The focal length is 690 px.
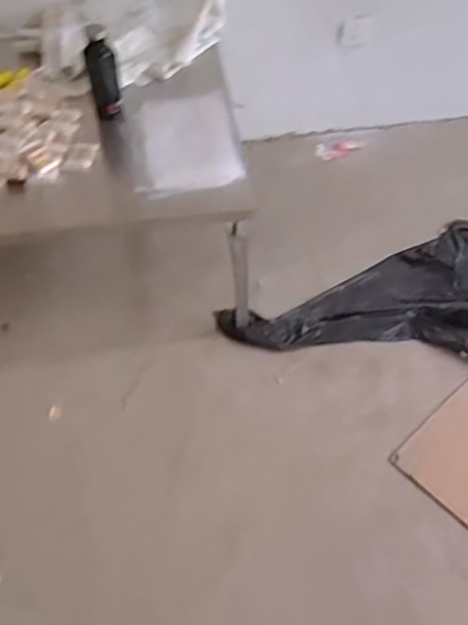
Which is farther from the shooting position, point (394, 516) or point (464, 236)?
point (464, 236)

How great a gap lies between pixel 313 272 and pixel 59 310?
0.650 m

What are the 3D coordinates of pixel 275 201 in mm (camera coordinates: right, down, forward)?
(123, -321, 1967)

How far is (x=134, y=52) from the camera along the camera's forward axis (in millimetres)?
1645

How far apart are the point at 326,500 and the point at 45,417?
632 mm

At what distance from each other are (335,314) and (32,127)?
0.814 metres

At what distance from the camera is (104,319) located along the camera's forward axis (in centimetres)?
166.7

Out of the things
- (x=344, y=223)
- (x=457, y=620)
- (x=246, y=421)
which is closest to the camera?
(x=457, y=620)

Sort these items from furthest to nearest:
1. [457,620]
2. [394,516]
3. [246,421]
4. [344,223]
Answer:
[344,223] > [246,421] > [394,516] > [457,620]

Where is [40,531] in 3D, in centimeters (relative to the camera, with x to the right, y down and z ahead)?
(-38.0, 43.3, 145.0)

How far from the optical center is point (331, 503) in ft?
4.792

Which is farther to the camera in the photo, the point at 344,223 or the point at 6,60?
the point at 344,223

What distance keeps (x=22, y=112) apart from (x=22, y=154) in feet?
0.377

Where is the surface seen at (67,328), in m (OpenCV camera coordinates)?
(-0.387, 0.034, 1.675)

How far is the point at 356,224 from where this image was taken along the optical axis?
200.0 cm

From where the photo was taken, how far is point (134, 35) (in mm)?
1654

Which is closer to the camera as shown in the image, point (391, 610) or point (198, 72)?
point (391, 610)

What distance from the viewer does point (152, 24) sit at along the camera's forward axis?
1638 mm

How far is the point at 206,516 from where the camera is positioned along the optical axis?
1485 mm

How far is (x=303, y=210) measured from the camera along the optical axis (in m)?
1.989

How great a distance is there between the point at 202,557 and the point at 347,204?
3.526ft

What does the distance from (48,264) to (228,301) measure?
17.51 inches

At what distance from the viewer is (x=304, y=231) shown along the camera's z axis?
1986mm
